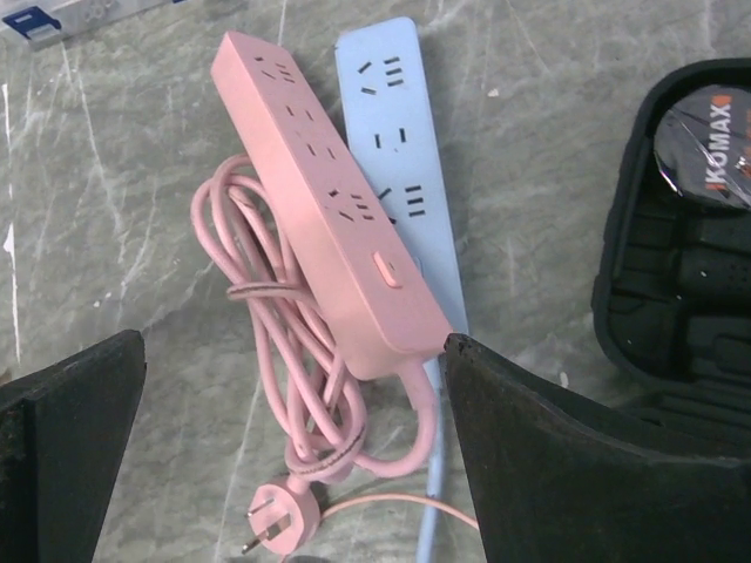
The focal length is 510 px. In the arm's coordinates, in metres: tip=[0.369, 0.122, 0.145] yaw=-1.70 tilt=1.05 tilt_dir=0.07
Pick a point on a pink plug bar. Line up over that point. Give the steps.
Pink plug bar: pixel (323, 224)
Spot straight below the gripper: (347, 346)
Error right in the picture ≈ -0.010 m
Error up in the picture ≈ 0.050 m
Picture right, in the arm's axes = (cos(yaw), sin(yaw)) = (cos(-1.70), sin(-1.70)) = (-0.129, -0.992)
Picture up, in the arm's axes = (-sin(yaw), cos(yaw)) = (0.992, -0.129)
Move = error right * picture right + error up * picture up = -0.010 * (-0.129, -0.992) + 0.050 * (0.992, -0.129) = (0.051, 0.003) m
New position = tip + move = (0.369, 0.122) + (0.051, 0.003) = (0.420, 0.125) m
Length of the move = sqrt(0.051^2 + 0.003^2) = 0.051 m
Lined up already (within 0.02 m)? 0.051 >= 0.02, so no
